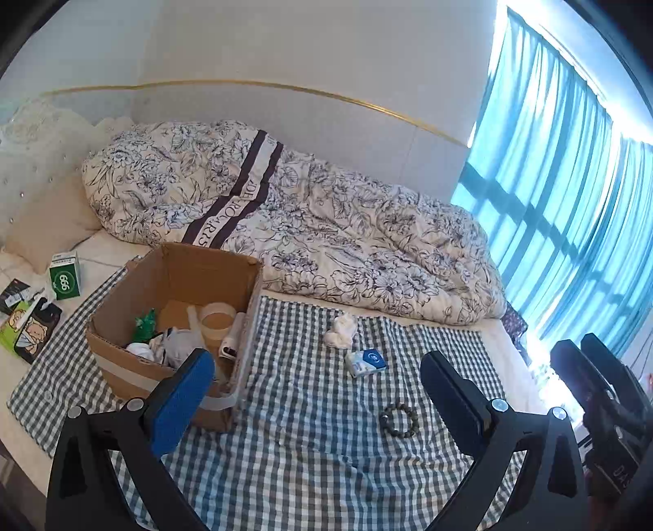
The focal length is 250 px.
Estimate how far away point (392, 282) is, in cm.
63.4
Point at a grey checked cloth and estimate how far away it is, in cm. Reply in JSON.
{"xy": [307, 458], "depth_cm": 29.9}
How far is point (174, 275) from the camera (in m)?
0.46
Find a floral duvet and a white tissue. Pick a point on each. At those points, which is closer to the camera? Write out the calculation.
Floral duvet: at (332, 233), depth ≈ 78.2 cm
White tissue: at (343, 329), depth ≈ 50.7 cm
Compare the depths: 50.7 < 78.2
Answer: white tissue
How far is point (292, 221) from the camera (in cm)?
79.9
